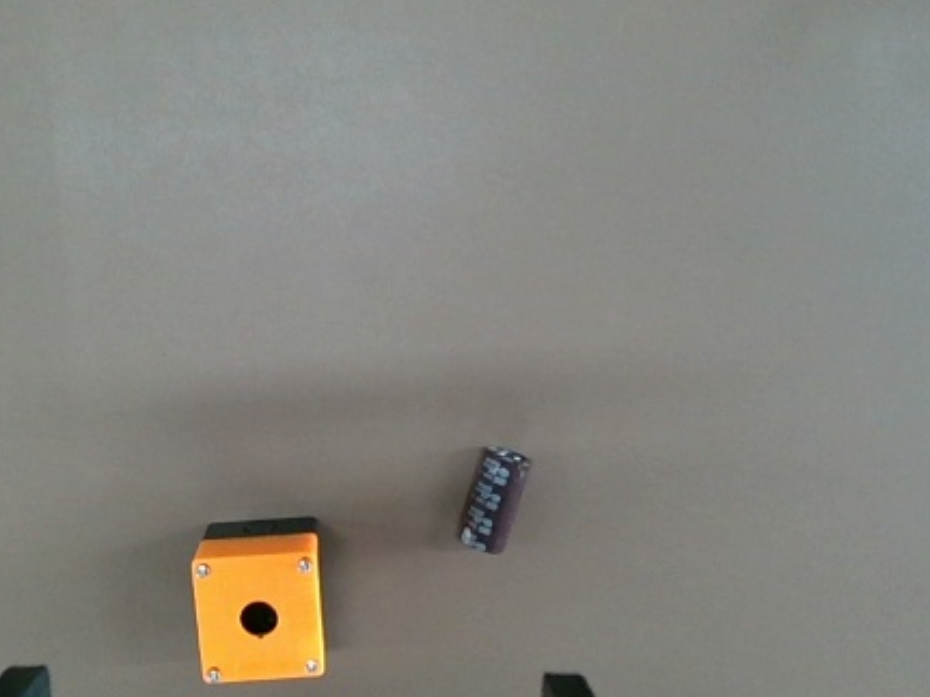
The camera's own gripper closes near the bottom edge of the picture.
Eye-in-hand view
Determine the axial distance between the fingertips and the black cylinder. (in cm) Tell me briefly. About 34.5 cm along the axis.
Find the left/right offset of the black cylinder relative to the tips of the gripper. (in cm) Tell me briefly. Around 9.9 cm to the right.
